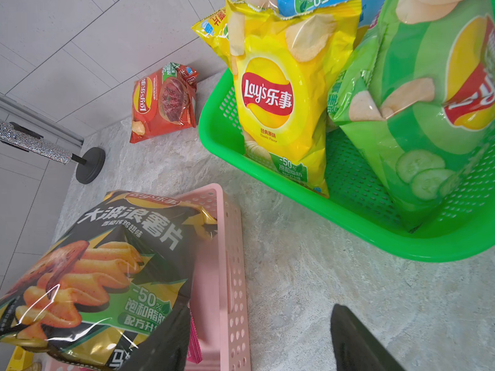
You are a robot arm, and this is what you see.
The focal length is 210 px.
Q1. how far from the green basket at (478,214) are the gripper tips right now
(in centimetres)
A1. 19.3 centimetres, roughly.

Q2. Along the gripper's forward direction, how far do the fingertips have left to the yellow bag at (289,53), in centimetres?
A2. The yellow bag at (289,53): 17.1 centimetres.

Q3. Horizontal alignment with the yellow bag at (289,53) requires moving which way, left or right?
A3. Looks like right.

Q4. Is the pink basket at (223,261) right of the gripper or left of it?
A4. Hmm, left.

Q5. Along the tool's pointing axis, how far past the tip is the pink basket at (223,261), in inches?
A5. Roughly 5.4 inches.

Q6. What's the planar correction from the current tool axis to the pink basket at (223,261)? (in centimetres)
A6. It's 4.8 centimetres left and 10.3 centimetres down.

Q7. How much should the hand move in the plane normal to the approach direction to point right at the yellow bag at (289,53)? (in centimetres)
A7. It's 2.5 centimetres right and 10.7 centimetres up.

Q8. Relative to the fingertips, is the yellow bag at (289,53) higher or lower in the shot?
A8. The yellow bag at (289,53) is higher in the shot.

